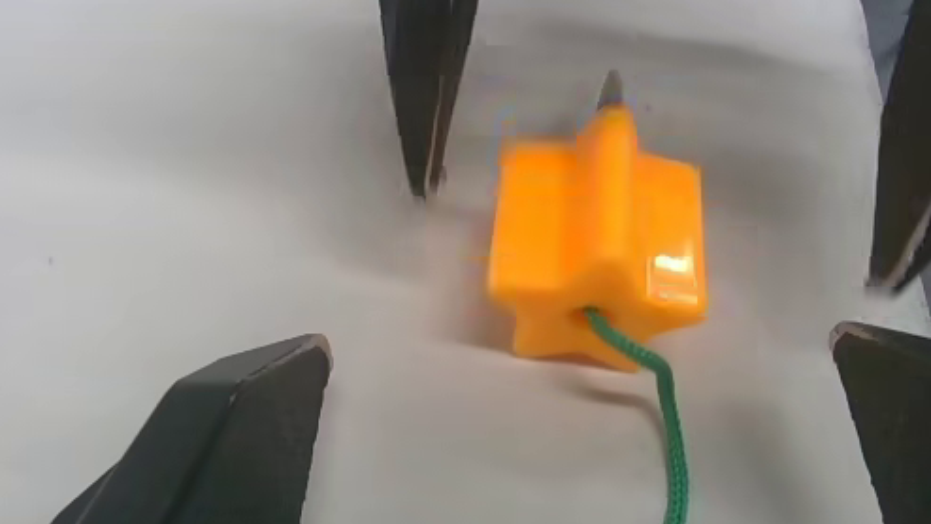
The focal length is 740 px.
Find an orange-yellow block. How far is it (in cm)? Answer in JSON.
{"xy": [598, 219], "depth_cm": 10.4}
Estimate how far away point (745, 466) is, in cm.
11.5
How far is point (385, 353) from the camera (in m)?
0.120
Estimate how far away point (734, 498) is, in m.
0.112
